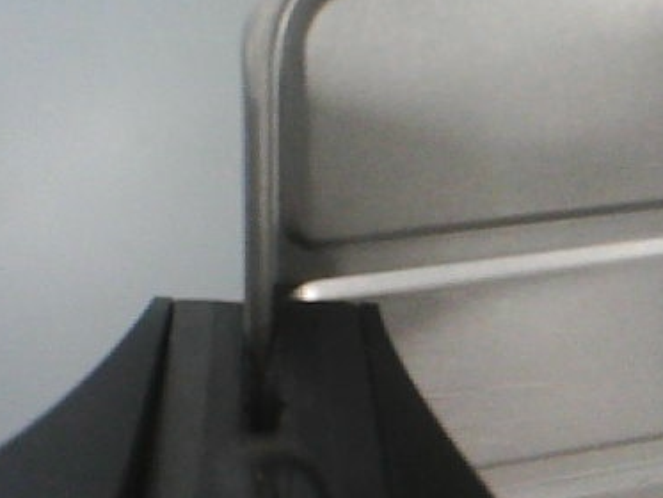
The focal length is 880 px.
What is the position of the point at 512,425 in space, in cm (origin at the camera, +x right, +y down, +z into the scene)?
(3.2, 3.2, 16.8)

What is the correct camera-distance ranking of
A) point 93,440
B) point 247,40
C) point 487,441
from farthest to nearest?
1. point 487,441
2. point 247,40
3. point 93,440

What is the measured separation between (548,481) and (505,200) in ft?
0.19

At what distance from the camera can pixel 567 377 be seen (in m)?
0.17

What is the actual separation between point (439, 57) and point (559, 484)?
0.09 meters

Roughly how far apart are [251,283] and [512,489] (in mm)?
83

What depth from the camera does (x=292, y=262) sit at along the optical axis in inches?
5.21

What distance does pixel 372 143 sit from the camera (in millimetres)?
133

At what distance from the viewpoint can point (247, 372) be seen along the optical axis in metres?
0.11

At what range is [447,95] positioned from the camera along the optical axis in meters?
0.14

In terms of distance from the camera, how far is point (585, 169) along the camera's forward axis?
151 mm

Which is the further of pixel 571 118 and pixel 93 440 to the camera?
pixel 571 118

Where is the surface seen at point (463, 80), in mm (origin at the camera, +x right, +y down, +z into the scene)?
(20, -26, 135)

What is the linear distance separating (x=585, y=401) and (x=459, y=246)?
0.05 m

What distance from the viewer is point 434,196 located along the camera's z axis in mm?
141

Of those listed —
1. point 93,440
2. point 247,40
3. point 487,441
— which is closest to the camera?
point 93,440

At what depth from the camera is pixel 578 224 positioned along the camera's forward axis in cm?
15.3

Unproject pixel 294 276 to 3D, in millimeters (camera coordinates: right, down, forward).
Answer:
(-6, 4, 131)

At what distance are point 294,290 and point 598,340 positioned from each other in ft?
0.23

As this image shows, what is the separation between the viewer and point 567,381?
16.8cm

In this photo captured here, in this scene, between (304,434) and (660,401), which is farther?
(660,401)

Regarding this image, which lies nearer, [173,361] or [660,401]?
[173,361]
